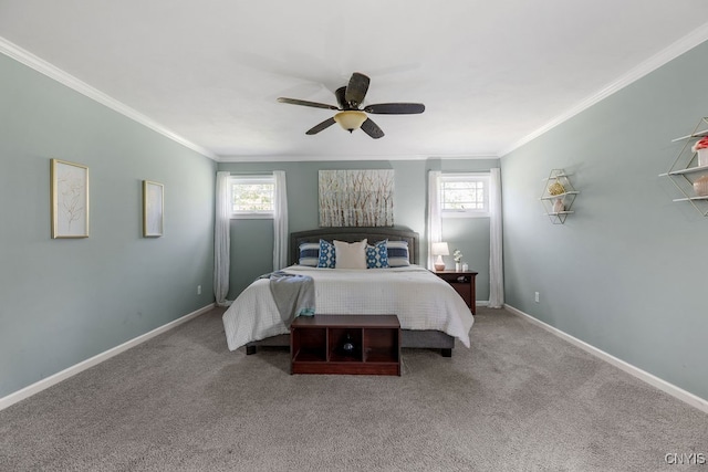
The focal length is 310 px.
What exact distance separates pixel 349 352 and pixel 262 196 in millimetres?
3332

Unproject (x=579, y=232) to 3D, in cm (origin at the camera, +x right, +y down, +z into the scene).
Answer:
(227, -3, 318)

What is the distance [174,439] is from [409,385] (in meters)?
1.56

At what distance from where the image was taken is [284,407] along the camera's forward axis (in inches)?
82.6

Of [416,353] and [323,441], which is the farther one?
[416,353]

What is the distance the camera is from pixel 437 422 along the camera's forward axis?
192 cm

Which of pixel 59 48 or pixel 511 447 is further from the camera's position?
pixel 59 48

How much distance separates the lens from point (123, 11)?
1807 mm

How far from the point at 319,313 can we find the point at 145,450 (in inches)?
59.7

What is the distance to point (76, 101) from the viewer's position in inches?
104

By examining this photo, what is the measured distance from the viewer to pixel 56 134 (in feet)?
8.13

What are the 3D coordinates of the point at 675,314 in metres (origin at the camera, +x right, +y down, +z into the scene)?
(2.27, 0.55, 2.22)

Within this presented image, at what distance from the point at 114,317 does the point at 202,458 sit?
6.90 feet

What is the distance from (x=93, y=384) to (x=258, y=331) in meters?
1.25

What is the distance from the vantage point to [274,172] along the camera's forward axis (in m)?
5.11

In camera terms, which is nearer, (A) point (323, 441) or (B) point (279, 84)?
(A) point (323, 441)

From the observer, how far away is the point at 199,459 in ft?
5.30

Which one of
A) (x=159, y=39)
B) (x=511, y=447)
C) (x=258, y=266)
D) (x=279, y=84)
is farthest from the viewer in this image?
(x=258, y=266)

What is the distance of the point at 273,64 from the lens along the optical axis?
2.38 metres

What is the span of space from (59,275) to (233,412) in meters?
1.82

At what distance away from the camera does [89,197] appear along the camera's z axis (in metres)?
2.74

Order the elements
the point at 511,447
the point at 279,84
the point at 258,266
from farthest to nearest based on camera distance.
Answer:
the point at 258,266 > the point at 279,84 > the point at 511,447

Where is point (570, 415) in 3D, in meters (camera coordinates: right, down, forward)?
(1.36, 1.13, 1.98)
